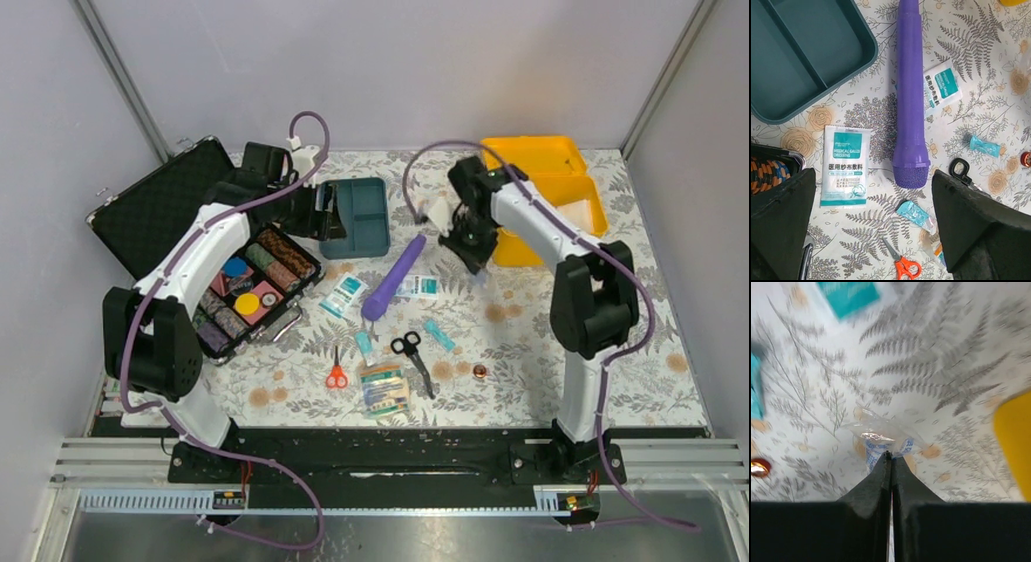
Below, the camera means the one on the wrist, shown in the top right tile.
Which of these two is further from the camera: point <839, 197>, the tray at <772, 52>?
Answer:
Point <839, 197>.
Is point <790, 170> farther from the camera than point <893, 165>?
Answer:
No.
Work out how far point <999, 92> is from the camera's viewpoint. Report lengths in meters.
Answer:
About 0.412 meters.
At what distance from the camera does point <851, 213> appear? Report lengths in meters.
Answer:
About 0.323 meters.
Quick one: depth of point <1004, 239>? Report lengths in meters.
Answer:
About 0.066 meters.
